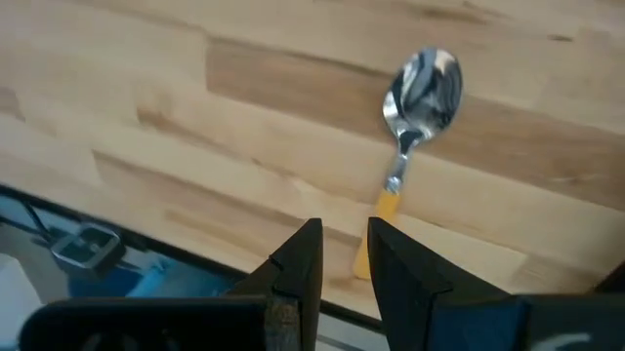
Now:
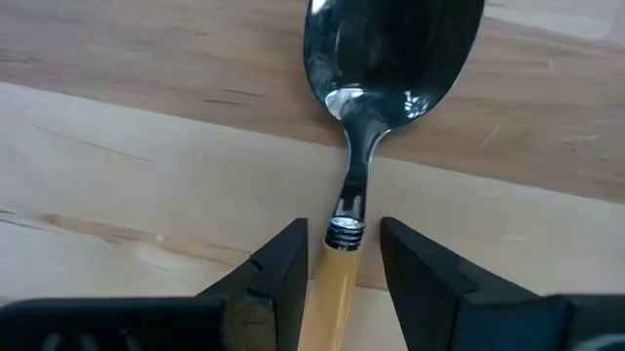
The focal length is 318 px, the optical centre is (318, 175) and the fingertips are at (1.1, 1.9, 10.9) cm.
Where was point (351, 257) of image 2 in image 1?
[394, 197]
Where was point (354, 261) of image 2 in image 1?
[396, 199]
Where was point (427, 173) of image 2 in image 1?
[442, 162]
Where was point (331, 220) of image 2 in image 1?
[386, 178]
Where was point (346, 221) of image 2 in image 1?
[393, 178]
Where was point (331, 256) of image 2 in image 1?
[384, 194]
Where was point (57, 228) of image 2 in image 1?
[258, 166]
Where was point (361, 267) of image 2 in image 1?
[399, 204]
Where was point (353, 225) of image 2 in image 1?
[396, 181]
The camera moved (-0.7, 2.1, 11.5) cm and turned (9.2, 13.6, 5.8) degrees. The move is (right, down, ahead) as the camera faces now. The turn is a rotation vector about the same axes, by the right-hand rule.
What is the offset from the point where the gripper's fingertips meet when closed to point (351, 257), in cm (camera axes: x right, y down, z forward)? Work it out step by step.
In image 1: (394, 197)
Lens distortion: small, but the point shifts too little to triangulate reliably
Depth by eye ≈ 10.3 cm
Right of the camera = (x - centre x) * depth / focal length = (351 - 318) * 10.3 / 318 = 1.1 cm
Down from the camera = (y - centre y) * depth / focal length = (257 - 175) * 10.3 / 318 = 2.7 cm
From the fingertips = (right, down, depth) - fingertips = (1.1, 2.7, 10.3) - (1.1, 1.9, 10.9) = (0.0, 0.8, -0.6) cm
If I closed now, would that point be between the fingertips? yes
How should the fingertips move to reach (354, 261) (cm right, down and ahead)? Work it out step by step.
In image 1: (396, 199)
Lens distortion: small
With the camera's turn undone = (396, 199) rotated by (-9.2, -13.6, -5.8) degrees = (324, 246)
Parallax in x = 324 - 354 = -30 px
Pixels from centre = 324 - 318 = 6 px
Depth = (focal length * move right - pixels from centre * move ahead) / parallax = (318 * (-0.7) - 6 * 11.5) / (-30) = (-222.6 - 69) / (-30) = -291.6 / (-30) = 9.7 cm
Right of the camera = (x - centre x) * depth / focal length = (354 - 318) * 9.7 / 318 = 1.1 cm
Down from the camera = (y - centre y) * depth / focal length = (261 - 175) * 9.7 / 318 = 2.6 cm
From the fingertips = (right, down, depth) - fingertips = (1.1, 2.6, 9.7) - (1.1, 1.9, 10.9) = (0.0, 0.7, -1.2) cm
If I closed now, would that point be between the fingertips? yes
